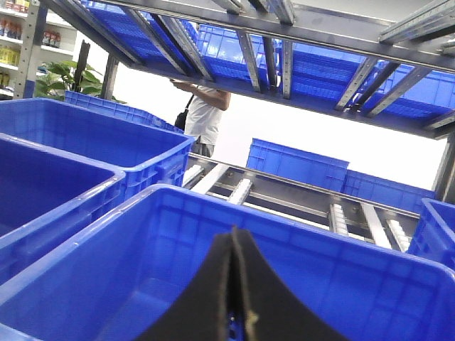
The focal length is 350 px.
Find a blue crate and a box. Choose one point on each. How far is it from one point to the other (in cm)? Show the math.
Blue crate: pixel (316, 170), depth ≈ 153.8 cm
Box: pixel (434, 239), depth ≈ 64.1 cm
Offset in the image plane ≈ 10.9 cm
Depth offset = 153.8 - 64.1 = 89.7 cm
Straight-line distance = √(offset in the image plane² + depth offset²) = √(10.9² + 89.7²) = 90.4 cm
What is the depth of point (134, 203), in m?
0.45
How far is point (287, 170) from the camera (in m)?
1.56
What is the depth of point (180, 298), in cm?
7.5
